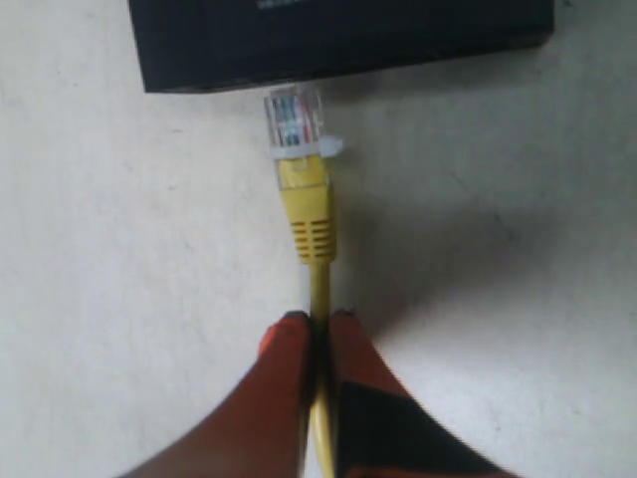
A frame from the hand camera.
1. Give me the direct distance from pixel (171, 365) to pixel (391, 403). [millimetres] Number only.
91
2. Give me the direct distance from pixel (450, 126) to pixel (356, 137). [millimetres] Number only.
21
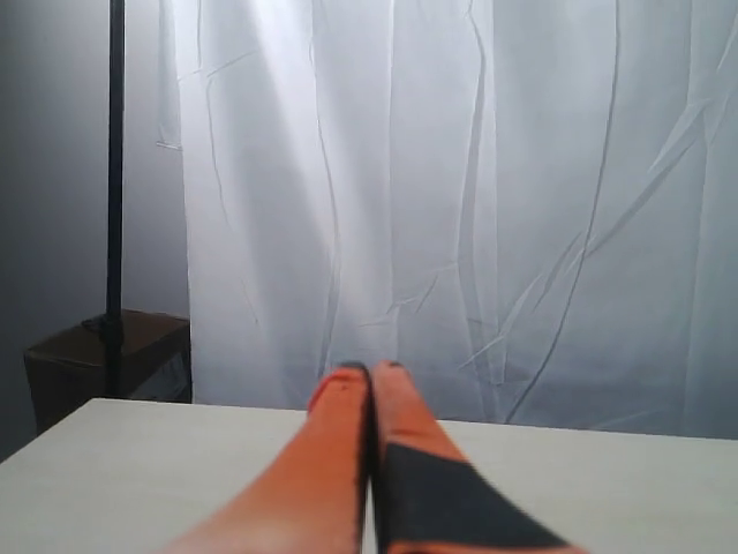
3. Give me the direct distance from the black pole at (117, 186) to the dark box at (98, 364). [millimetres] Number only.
275
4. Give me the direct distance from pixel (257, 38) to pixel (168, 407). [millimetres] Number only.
507
